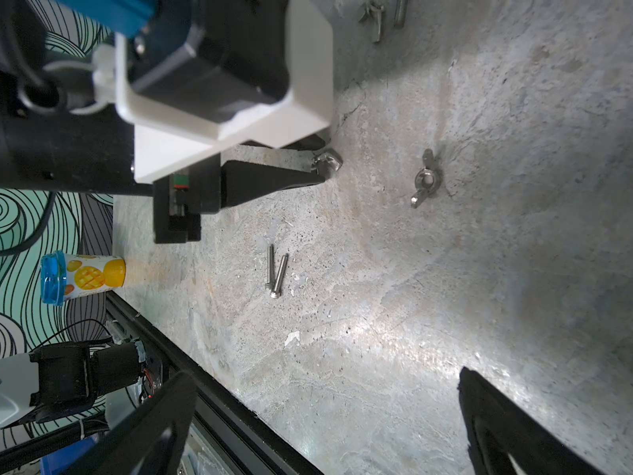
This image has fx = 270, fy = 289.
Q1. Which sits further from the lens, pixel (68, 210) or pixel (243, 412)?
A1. pixel (68, 210)

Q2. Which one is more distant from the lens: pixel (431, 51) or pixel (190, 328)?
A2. pixel (190, 328)

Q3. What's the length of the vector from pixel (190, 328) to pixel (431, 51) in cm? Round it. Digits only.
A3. 37

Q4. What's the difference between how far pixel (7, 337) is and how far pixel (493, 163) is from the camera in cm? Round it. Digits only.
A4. 43

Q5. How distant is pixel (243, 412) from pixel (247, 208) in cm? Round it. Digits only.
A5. 19

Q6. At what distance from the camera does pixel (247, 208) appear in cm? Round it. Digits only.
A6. 26

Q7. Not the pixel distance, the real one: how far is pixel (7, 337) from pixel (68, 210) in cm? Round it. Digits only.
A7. 27

